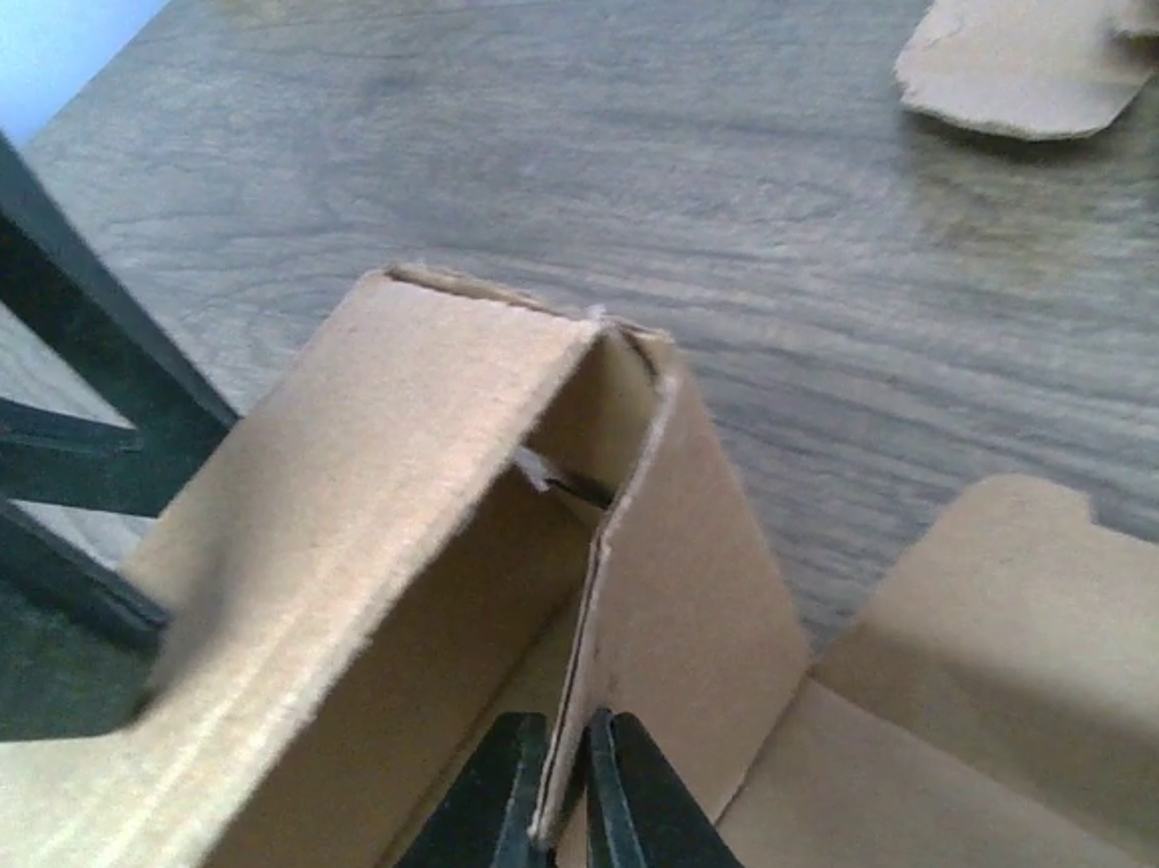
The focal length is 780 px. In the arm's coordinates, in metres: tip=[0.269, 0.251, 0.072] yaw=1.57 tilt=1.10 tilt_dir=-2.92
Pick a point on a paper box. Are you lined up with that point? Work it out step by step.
Paper box: at (399, 563)
Spot straight below the gripper: (693, 845)
Offset right in the image ≈ -0.002 m
Offset up in the image ≈ 0.009 m
Image right, in the arm's axes = (cos(yaw), sin(yaw)) = (cos(1.57), sin(1.57)) = (0.001, 1.000)
Image up, in the arm's axes = (-sin(yaw), cos(yaw)) = (-1.000, 0.001)
Move = offset right × image right + offset up × image up = -0.002 × (0.001, 1.000) + 0.009 × (-1.000, 0.001) = (-0.009, -0.002) m
Target = tip + move = (0.269, 0.251) + (-0.009, -0.002) = (0.260, 0.249) m
Distance to move = √((-0.009)² + (-0.002)²) = 0.009 m
Lined up (within 0.02 m)? 0.009 < 0.02, so yes
